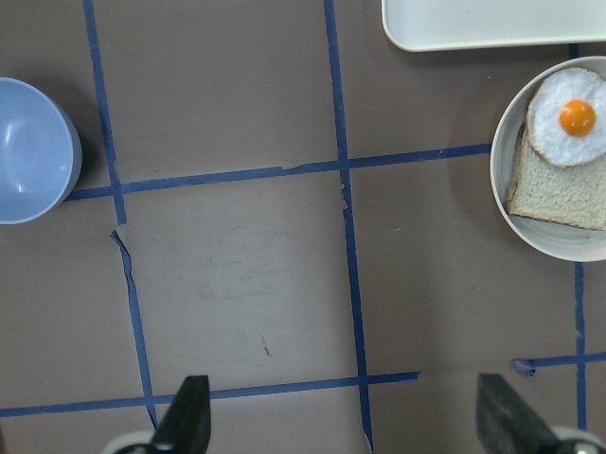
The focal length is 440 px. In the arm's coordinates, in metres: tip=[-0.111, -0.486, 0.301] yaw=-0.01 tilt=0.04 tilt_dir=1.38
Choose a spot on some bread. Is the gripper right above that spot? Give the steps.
Bread: pixel (547, 193)
Where the gripper would land: (317, 260)
Error right in the picture ≈ 0.228 m
Error up in the picture ≈ 0.067 m
Picture right, in the arm's axes = (cos(yaw), sin(yaw)) = (cos(-0.01), sin(-0.01)) = (1.000, -0.010)
Picture up, in the arm's axes = (-sin(yaw), cos(yaw)) = (0.010, 1.000)
Move = error right × picture right + error up × picture up = 0.228 × (1.000, -0.010) + 0.067 × (0.010, 1.000) = (0.229, 0.065) m
Target = tip + move = (-0.111, -0.486) + (0.229, 0.065) = (0.118, -0.421) m
Length of the move = √(0.229² + 0.065²) = 0.238 m
Lined up (within 0.02 m)? 0.238 ≥ 0.02, so no
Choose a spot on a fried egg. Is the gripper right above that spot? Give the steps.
Fried egg: pixel (566, 109)
Where the gripper would land: (317, 260)
Error right in the picture ≈ 0.239 m
Error up in the picture ≈ 0.146 m
Picture right, in the arm's axes = (cos(yaw), sin(yaw)) = (cos(-0.01), sin(-0.01)) = (1.000, -0.010)
Picture up, in the arm's axes = (-sin(yaw), cos(yaw)) = (0.010, 1.000)
Move = error right × picture right + error up × picture up = 0.239 × (1.000, -0.010) + 0.146 × (0.010, 1.000) = (0.240, 0.144) m
Target = tip + move = (-0.111, -0.486) + (0.240, 0.144) = (0.129, -0.342) m
Length of the move = √(0.240² + 0.144²) = 0.280 m
Lined up (within 0.02 m)? 0.280 ≥ 0.02, so no
